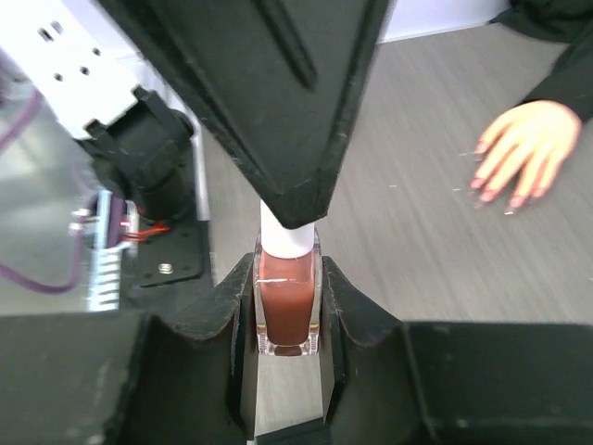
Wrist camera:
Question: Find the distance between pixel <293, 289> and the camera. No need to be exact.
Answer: about 11 cm

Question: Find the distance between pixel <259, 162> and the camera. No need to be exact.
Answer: about 8 cm

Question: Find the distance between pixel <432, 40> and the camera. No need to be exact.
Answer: about 57 cm

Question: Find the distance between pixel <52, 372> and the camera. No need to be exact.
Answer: about 3 cm

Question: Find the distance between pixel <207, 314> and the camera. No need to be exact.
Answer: about 8 cm

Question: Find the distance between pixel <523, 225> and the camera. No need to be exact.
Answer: about 39 cm

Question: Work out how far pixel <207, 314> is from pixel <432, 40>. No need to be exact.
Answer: about 62 cm

